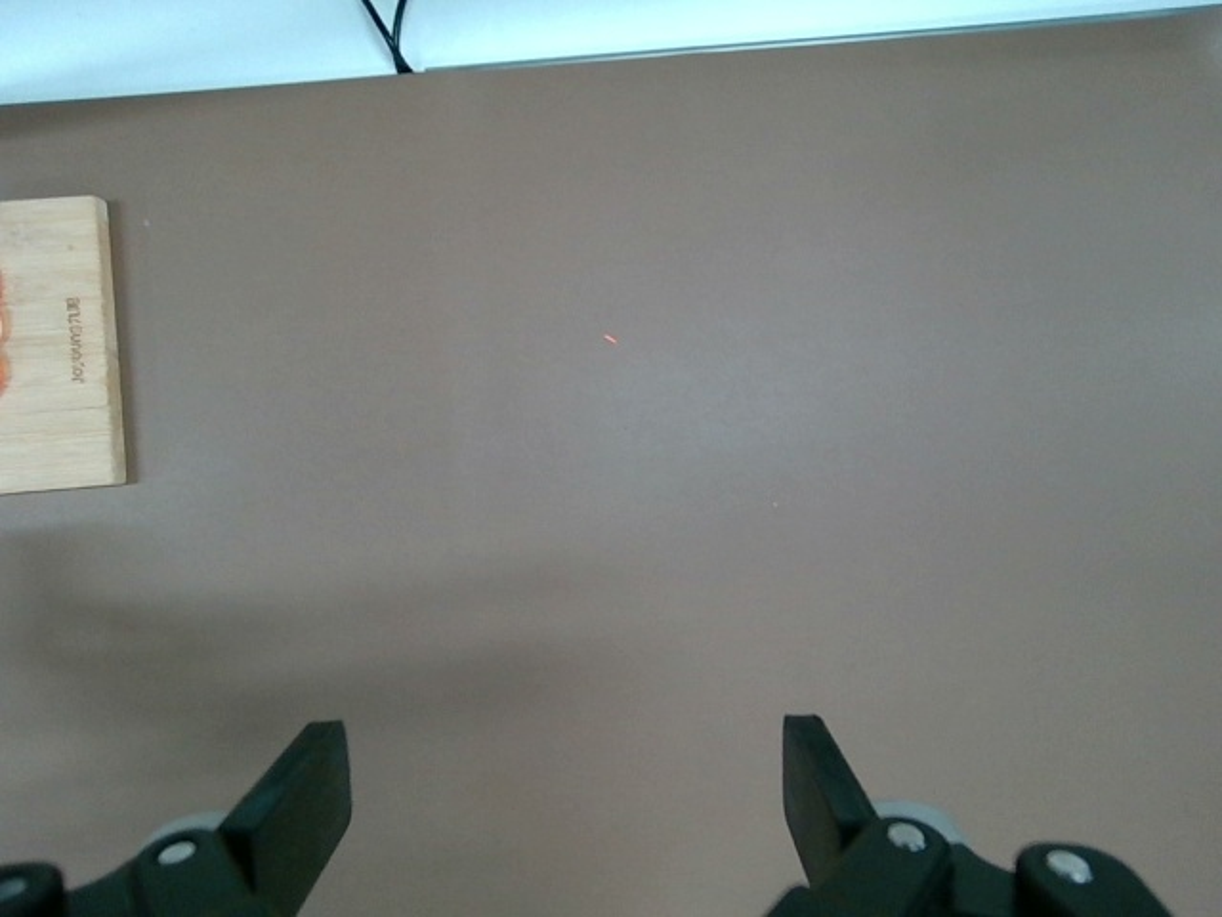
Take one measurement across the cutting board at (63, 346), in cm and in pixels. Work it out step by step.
Real size: about 23.5 cm
Edges: (63, 199), (63, 488)
Apparent size = 488 - 199 = 289 px
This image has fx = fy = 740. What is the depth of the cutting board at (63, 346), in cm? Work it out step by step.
Depth = focal length * real size / apparent size = 740 * 23.5 / 289 = 60.2 cm
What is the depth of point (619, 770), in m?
0.61
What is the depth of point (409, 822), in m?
0.61
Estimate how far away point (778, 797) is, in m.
0.61
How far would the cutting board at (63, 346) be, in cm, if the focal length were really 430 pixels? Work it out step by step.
Depth = focal length * real size / apparent size = 430 * 23.5 / 289 = 35.0 cm
